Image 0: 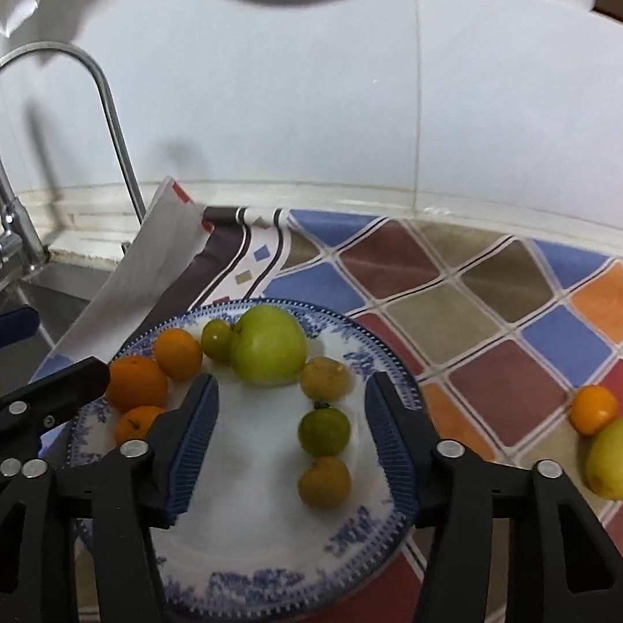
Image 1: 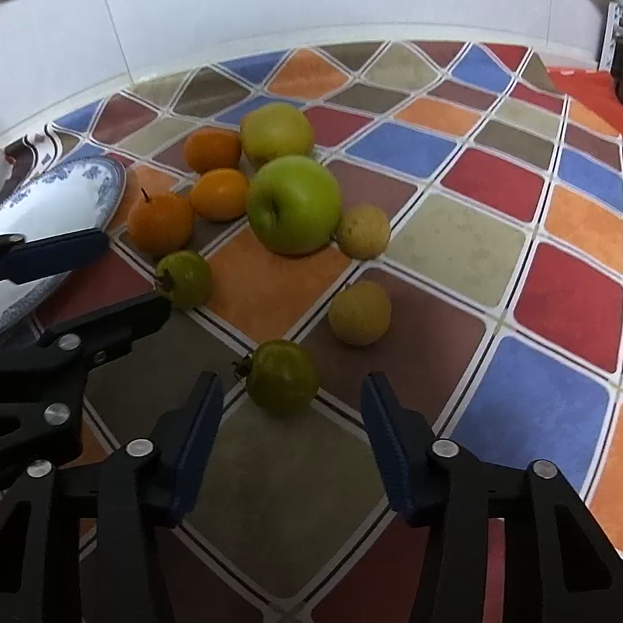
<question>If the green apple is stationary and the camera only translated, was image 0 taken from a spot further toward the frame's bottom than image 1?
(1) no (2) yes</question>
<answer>(1)</answer>
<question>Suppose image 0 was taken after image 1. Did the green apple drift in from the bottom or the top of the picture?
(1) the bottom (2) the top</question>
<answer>(2)</answer>
